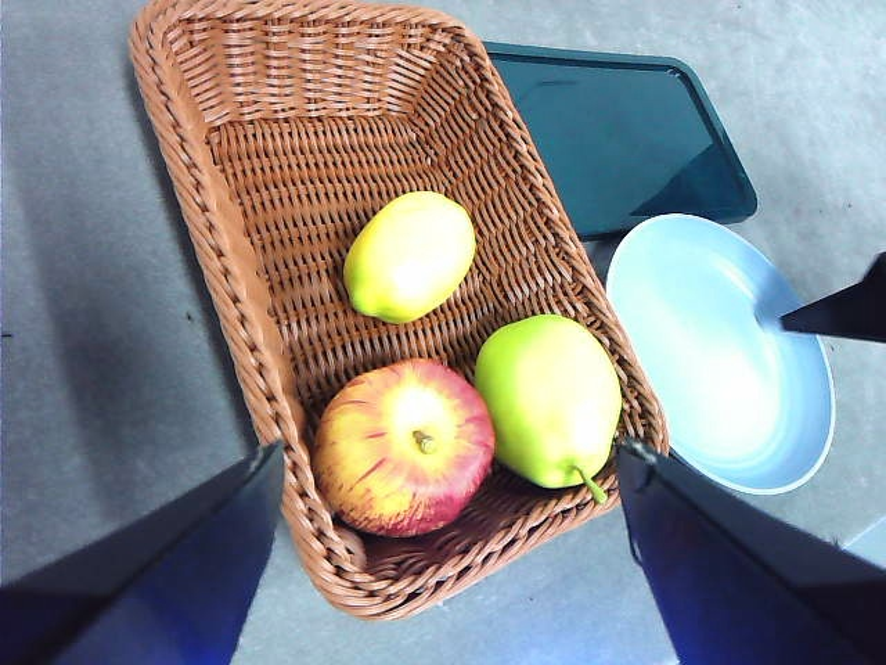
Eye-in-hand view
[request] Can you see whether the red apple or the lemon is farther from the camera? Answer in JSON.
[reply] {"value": "lemon"}
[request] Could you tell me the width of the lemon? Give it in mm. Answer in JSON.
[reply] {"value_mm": 54}
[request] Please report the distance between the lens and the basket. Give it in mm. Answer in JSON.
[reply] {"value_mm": 261}
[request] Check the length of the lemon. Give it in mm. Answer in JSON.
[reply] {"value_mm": 78}
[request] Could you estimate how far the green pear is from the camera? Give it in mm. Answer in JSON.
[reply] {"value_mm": 280}
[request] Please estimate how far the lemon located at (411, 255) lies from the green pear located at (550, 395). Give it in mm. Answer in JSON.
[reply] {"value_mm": 92}
